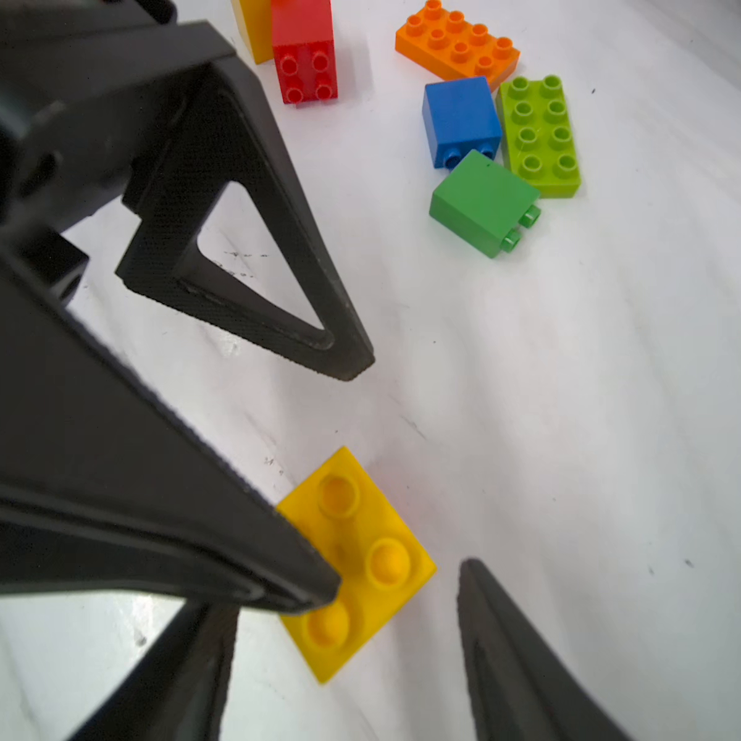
**Viewing this image upside down (turned, not mirrored), which side of the blue brick at (462, 121) is the yellow lego brick at (343, 513) on, left or right?**
right

**Which horizontal direction in the camera image points from the yellow lego brick at (343, 513) toward the blue brick at (462, 121): right or left?**
right

**Suppose a depth sensor's output is colored so far things are bright and near things are dark. Which of the yellow lego brick at (343, 513) or the blue brick at (462, 121) shows up darker?**
the yellow lego brick

